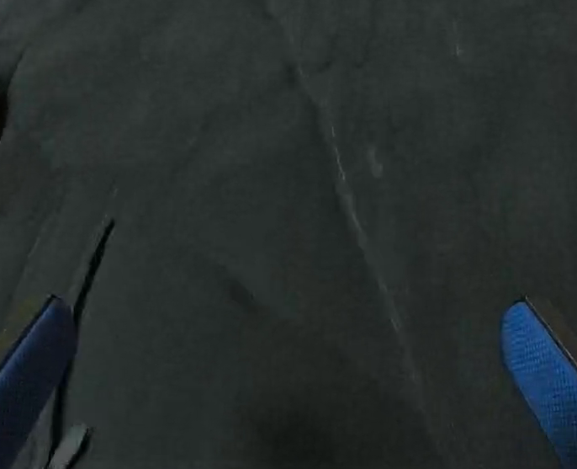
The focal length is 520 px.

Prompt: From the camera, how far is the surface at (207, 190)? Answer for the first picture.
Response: 27.7cm

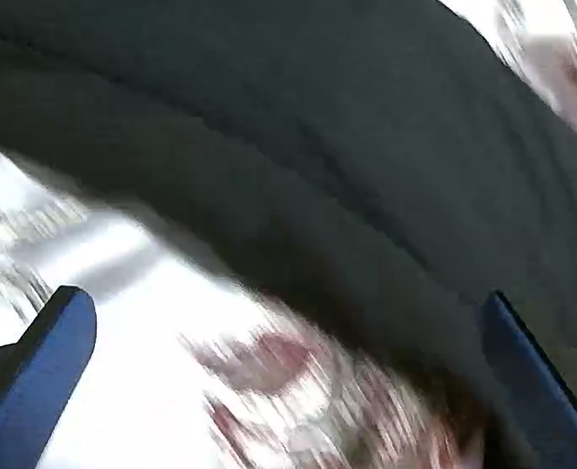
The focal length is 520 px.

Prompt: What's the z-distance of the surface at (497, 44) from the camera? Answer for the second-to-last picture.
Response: 33.1cm

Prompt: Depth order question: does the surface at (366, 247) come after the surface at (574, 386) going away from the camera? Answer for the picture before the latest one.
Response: yep

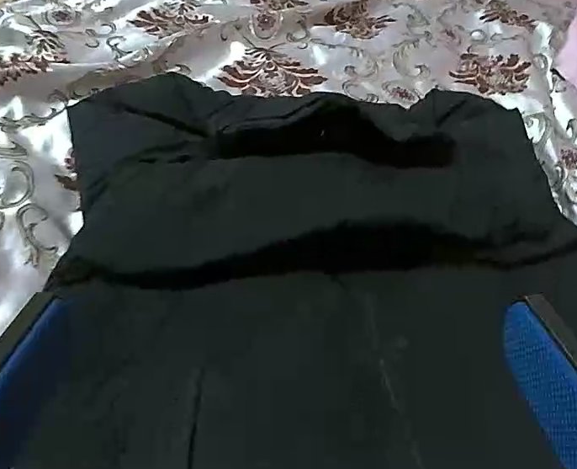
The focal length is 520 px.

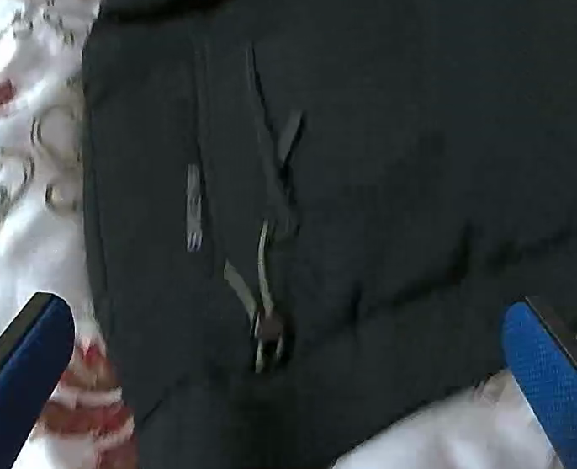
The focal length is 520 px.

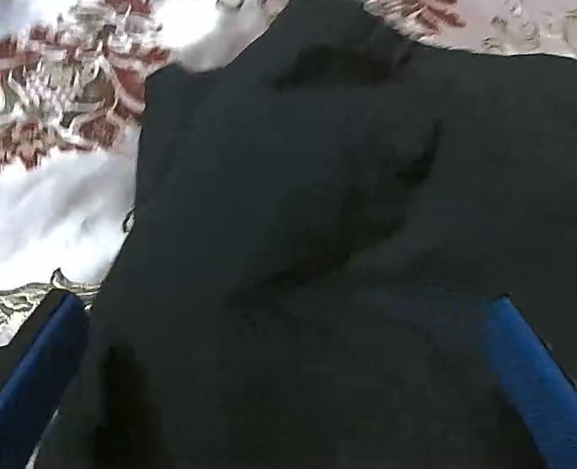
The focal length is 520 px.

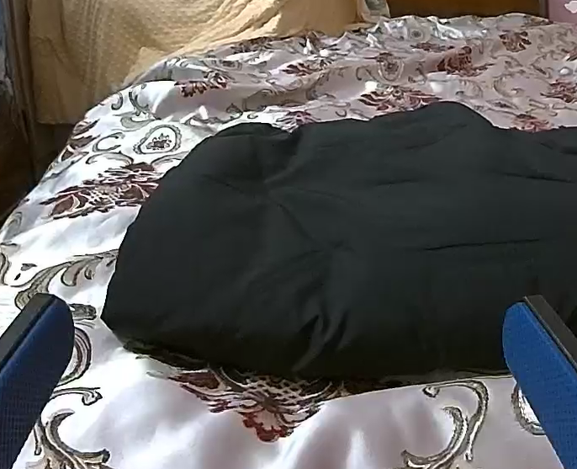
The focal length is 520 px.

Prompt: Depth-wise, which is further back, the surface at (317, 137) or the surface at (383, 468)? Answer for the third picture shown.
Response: the surface at (317, 137)

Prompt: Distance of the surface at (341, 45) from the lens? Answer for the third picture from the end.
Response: 30.4cm

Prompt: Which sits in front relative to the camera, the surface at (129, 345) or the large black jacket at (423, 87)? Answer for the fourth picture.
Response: the surface at (129, 345)

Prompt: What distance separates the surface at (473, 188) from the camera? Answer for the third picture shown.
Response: 46.4cm

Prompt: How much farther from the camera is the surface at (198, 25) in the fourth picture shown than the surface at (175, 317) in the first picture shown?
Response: 12.6cm

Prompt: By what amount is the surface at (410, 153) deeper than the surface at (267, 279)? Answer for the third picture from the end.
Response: 3.3cm

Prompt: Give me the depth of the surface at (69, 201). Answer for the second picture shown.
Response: 12.5cm

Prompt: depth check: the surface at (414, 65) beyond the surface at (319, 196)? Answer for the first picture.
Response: yep

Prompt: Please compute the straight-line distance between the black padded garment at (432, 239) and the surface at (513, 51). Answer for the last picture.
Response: 113.5cm

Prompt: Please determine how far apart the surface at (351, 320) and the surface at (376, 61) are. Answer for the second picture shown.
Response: 11.1cm

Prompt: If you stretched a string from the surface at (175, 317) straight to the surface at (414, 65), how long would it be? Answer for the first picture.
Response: 22.5cm

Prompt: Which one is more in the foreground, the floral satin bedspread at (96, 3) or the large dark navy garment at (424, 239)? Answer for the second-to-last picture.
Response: the large dark navy garment

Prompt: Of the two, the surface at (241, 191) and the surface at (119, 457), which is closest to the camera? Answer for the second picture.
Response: the surface at (119, 457)

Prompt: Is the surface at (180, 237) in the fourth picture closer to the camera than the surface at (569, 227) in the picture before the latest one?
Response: nope

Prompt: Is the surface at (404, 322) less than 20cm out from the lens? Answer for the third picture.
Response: nope

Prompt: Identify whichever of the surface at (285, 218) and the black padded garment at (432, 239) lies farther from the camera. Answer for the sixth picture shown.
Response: the surface at (285, 218)

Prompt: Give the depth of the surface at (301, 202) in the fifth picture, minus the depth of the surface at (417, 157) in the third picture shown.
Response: -32.7cm

